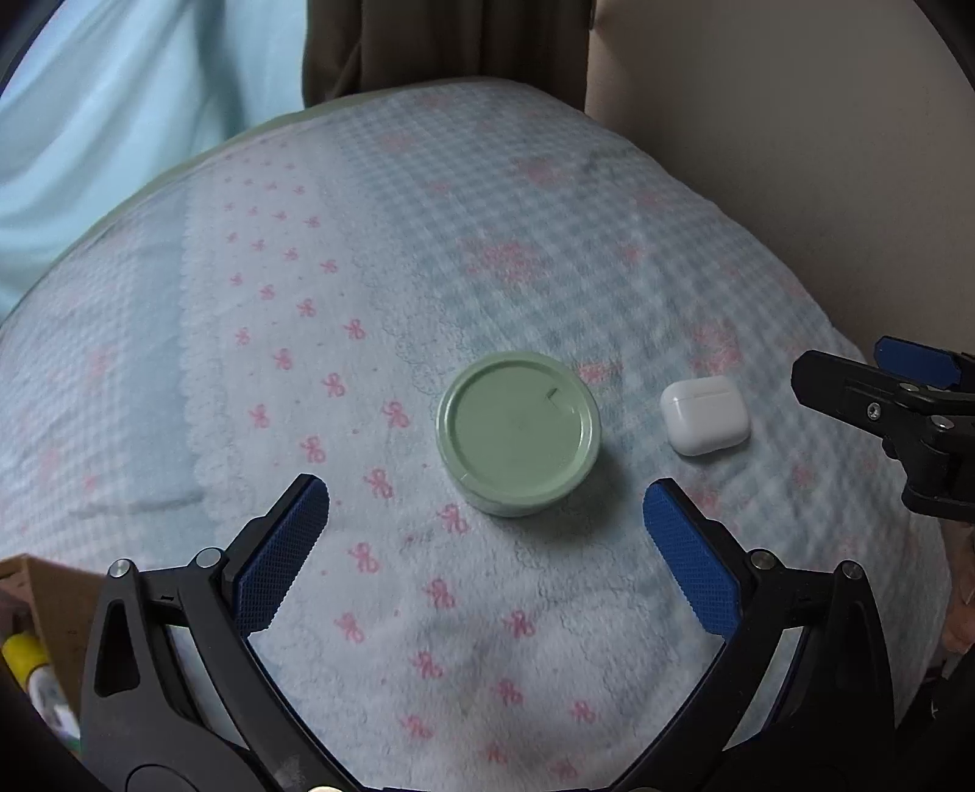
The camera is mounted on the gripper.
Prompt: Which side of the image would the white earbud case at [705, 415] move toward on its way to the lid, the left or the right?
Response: left

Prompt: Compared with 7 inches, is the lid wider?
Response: no

